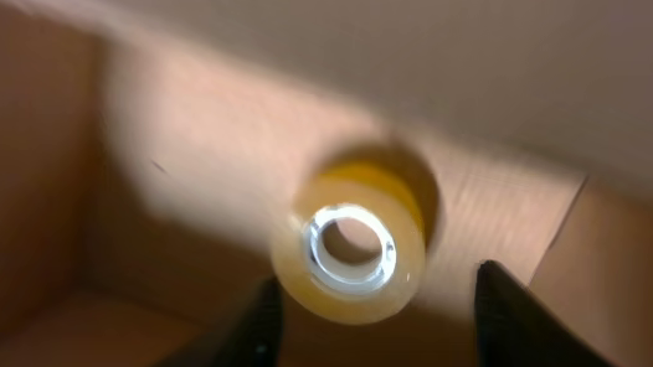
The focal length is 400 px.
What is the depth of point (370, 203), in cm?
14.1
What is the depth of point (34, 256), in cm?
14.8
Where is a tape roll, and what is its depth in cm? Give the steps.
Position in the image: (354, 294)
Edge pixels: (317, 314), (393, 175)
Size in pixels = √((393 - 317)² + (314 - 175)²) = 158 px
True size ≈ 6.0 cm
Distance = focal length × true size / size in pixels = 400 × 6.0 / 158 = 15.2 cm
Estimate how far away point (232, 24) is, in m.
0.145
